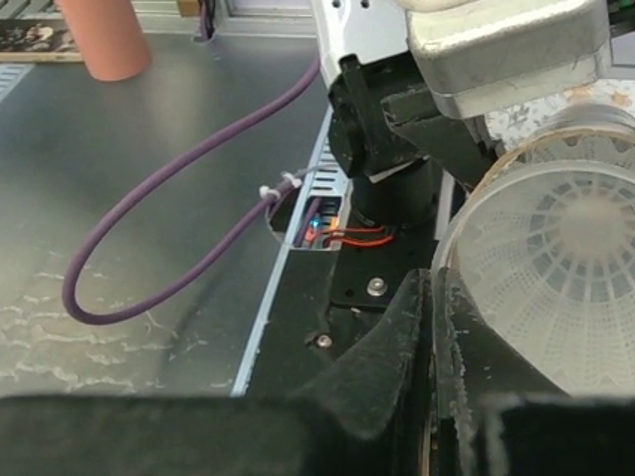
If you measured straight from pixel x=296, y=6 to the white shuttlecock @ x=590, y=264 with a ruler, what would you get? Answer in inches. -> roughly 26.1 inches
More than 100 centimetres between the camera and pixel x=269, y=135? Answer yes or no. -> no
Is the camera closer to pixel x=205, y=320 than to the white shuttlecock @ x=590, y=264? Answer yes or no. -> no
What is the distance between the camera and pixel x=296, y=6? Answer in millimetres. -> roughly 747 millimetres
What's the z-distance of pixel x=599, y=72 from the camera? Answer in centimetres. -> roughly 13.3 centimetres
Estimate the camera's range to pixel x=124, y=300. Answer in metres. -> roughly 0.512 metres
